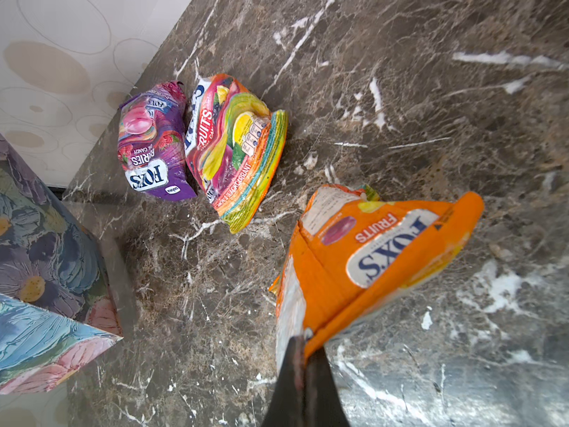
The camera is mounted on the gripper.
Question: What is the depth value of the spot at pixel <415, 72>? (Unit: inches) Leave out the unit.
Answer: 6.5

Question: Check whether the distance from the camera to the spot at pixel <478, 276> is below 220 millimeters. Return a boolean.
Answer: true

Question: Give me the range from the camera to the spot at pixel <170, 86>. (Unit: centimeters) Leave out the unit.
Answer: 33.5

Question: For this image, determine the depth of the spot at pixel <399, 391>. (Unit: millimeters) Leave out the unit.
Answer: 161

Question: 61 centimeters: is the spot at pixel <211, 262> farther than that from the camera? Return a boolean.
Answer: false

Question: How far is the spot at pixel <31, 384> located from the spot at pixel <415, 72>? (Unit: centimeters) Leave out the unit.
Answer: 55.5

